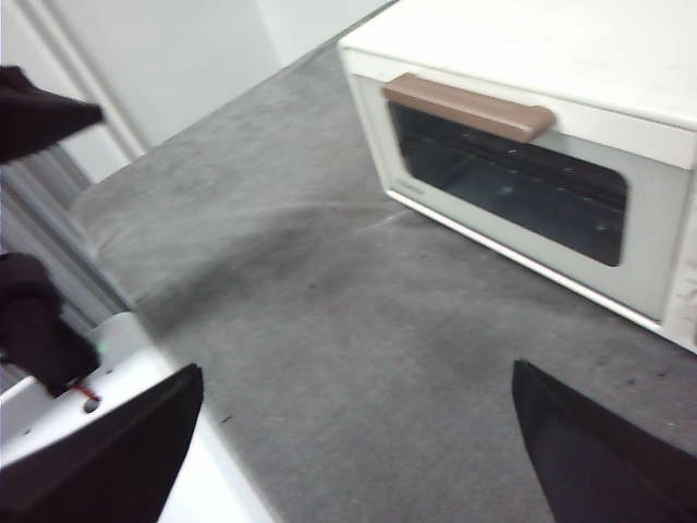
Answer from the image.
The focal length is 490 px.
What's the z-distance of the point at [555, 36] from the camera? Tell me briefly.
Estimated at 32.8 centimetres.

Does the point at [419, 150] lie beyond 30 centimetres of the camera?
Yes

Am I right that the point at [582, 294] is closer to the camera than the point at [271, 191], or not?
Yes

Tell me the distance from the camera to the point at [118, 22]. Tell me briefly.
128.2 centimetres, roughly.

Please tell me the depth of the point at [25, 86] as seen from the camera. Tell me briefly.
That's 33.7 centimetres.

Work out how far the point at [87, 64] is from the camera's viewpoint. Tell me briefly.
It's about 128.8 centimetres away.

